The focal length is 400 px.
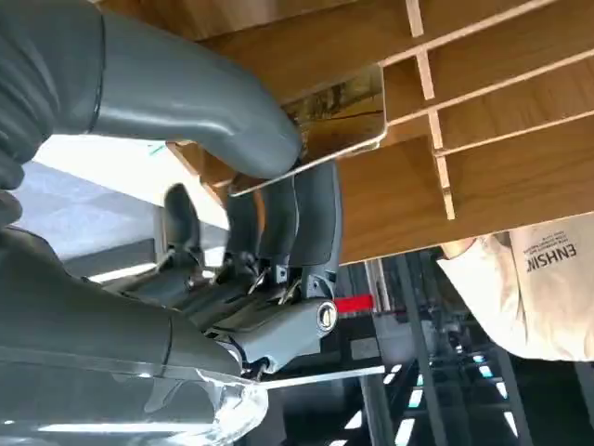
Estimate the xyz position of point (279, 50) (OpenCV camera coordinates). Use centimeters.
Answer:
(-0.6, -6.5, 15.2)

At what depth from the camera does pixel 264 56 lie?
0.504ft

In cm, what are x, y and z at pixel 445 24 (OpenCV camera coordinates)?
(4.8, -6.4, 13.0)

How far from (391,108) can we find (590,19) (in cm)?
7.3

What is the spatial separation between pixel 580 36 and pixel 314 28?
93 mm

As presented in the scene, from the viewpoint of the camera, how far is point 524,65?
0.146 meters

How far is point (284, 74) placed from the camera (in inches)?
5.83

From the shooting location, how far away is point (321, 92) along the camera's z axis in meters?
0.141

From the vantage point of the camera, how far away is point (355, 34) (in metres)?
0.142

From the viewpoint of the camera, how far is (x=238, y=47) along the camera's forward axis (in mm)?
159

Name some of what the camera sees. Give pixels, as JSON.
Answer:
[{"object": "card", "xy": [341, 116]}, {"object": "box", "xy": [495, 120]}]

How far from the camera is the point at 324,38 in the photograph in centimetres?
14.6

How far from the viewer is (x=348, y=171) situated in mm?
244
